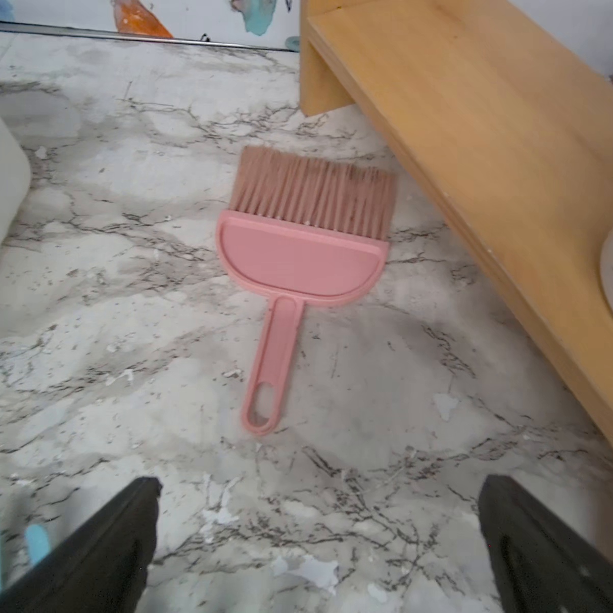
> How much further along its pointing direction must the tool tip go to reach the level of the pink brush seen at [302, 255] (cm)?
Approx. 16 centimeters.
